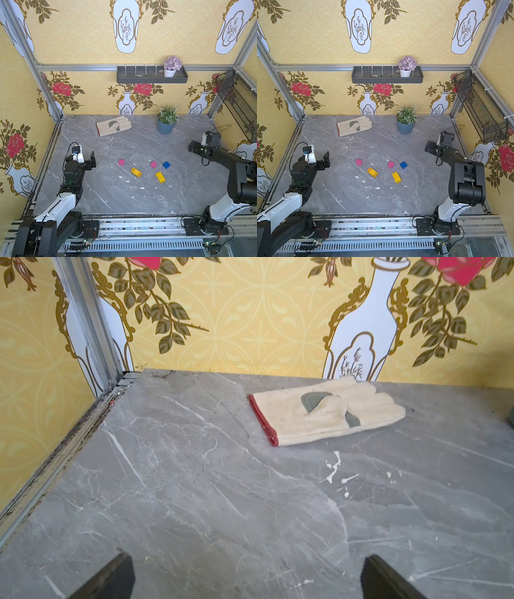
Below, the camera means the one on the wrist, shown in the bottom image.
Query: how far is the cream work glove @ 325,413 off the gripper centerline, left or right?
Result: 13.3cm to the right to line up with the cream work glove @ 325,413.
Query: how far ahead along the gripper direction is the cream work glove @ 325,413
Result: Approximately 29.4cm.
